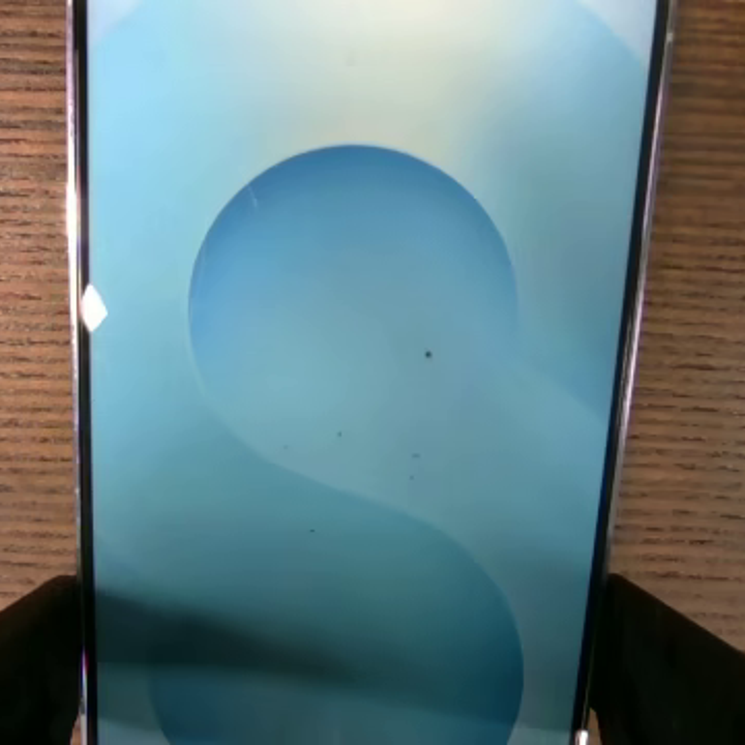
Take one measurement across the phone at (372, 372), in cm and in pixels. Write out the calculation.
Real span ≈ 7.2 cm
Opposite edges: (75, 372), (632, 372)
Span in the image = 632 - 75 = 557 px
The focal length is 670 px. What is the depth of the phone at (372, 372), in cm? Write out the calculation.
Distance from the camera = focal length × real span / span in the image = 670 × 7.2 / 557 = 8.7 cm
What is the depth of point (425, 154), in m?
0.08
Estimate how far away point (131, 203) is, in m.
0.08
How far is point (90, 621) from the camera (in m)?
0.09
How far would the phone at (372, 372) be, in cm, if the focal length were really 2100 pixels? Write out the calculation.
Distance from the camera = focal length × real span / span in the image = 2100 × 7.2 / 557 = 27.1 cm
